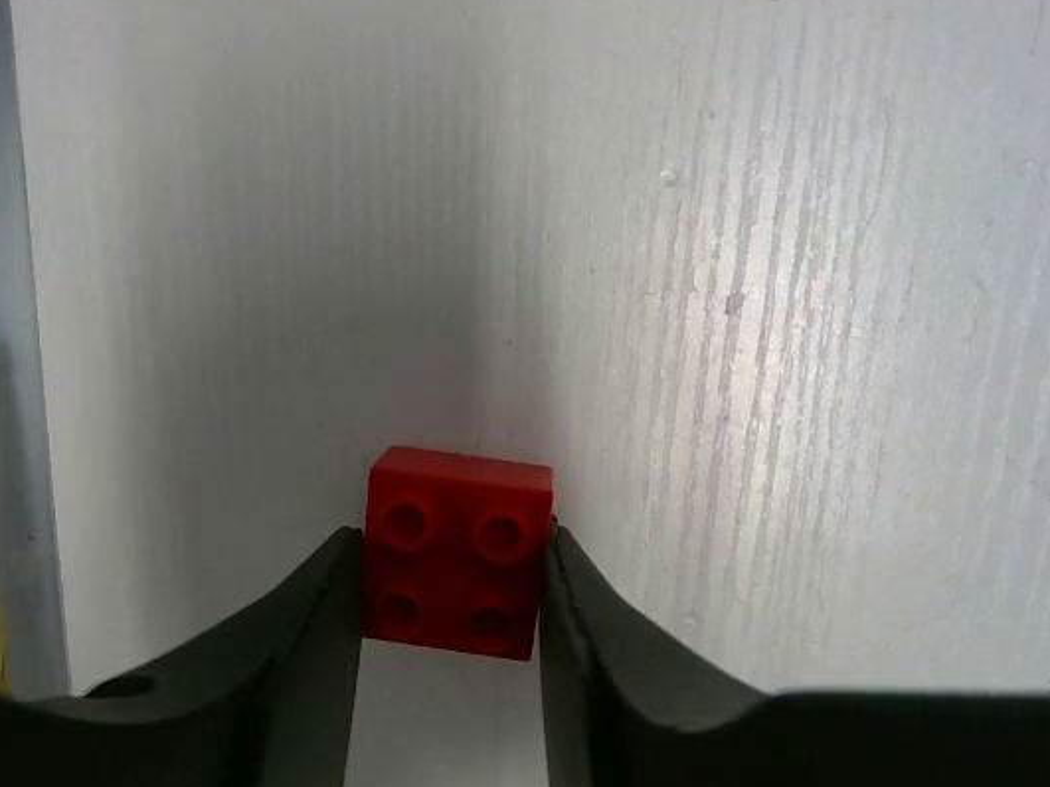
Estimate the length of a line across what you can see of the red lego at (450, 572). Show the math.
Real size ≈ 3.4 cm
Opposite edges: (440, 647), (466, 457)
Size in pixels = √((466 − 440)² + (647 − 457)²) = 192 px
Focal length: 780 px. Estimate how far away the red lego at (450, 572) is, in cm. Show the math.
Distance = focal length × real size / size in pixels = 780 × 3.4 / 192 = 13.8 cm
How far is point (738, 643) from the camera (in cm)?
15.0
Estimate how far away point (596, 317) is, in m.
0.140
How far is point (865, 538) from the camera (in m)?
0.144
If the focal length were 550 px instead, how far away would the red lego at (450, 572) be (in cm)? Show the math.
Distance = focal length × real size / size in pixels = 550 × 3.4 / 192 = 9.7 cm
